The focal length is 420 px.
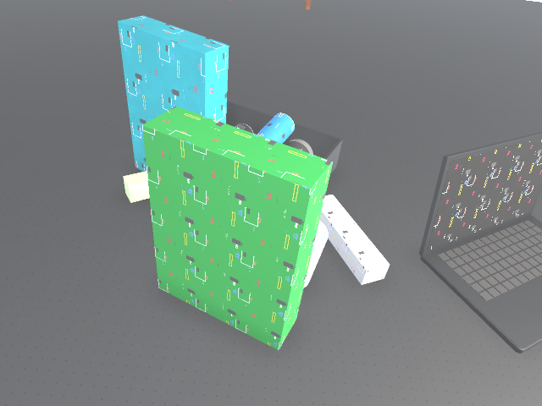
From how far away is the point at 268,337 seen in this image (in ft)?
1.906

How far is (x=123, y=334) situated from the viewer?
1.907ft

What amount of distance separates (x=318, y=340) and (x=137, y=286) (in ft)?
0.946

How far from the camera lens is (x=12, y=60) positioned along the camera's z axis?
4.080 ft

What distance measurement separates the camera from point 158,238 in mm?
576

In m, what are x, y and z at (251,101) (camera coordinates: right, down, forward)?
(-0.054, -0.289, 1.191)

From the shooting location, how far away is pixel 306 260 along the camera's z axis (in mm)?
522

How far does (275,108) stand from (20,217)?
0.694 m

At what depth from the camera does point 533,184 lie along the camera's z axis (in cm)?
82.7

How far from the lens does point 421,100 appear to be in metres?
1.324

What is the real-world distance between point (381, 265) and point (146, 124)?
1.413ft

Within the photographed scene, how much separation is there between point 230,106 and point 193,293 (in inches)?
21.44

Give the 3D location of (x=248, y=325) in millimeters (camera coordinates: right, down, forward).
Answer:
(-32, 172, 587)

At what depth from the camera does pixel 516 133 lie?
120.8 centimetres

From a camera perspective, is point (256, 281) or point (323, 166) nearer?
point (323, 166)

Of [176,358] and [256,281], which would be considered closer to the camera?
[256,281]

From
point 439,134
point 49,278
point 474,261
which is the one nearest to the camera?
point 49,278

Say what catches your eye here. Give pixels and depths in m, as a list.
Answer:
- box (233, 220): 0.485 m
- laptop (491, 235): 0.813 m
- block (136, 186): 0.784 m
